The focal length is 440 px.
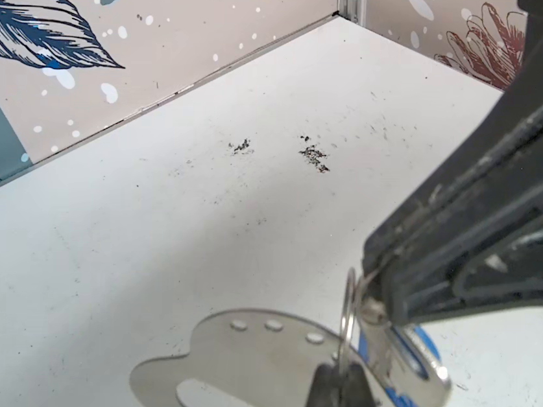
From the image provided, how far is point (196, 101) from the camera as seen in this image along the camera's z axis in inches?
24.29

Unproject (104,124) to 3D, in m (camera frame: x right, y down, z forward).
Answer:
(-0.219, -0.105, 0.624)

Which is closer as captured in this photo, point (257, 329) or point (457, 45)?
point (257, 329)

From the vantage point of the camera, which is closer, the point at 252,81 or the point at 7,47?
the point at 7,47

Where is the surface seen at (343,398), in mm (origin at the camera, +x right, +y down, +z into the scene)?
(14, 33, 86)

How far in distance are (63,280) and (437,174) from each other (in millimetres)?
435

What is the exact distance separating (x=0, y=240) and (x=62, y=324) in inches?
5.03

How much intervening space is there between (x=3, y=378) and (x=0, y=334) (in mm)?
40

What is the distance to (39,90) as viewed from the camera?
0.552m

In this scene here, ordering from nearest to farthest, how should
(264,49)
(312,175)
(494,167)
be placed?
(494,167) < (312,175) < (264,49)

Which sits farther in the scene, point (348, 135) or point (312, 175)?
point (348, 135)

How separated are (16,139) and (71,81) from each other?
0.282ft

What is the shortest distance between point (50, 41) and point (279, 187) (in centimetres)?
31.1

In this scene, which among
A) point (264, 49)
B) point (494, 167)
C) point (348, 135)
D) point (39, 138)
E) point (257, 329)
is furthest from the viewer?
point (264, 49)

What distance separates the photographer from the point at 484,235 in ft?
0.243

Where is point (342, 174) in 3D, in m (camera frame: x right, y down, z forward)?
(0.085, -0.033, 0.503)

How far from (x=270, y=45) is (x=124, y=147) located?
0.311 meters

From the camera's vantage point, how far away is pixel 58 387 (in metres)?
0.390

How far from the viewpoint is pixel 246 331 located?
0.121 m

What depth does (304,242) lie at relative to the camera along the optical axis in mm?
451

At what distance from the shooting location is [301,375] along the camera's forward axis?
119 millimetres

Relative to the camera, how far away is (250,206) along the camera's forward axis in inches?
19.13

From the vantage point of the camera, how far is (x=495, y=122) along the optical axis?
7.9 centimetres
